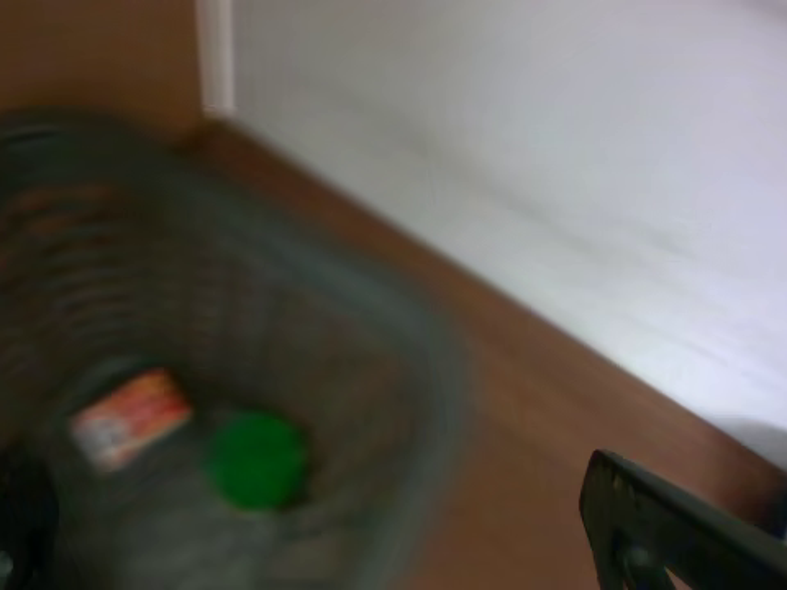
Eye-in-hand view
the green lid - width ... 72 millimeters
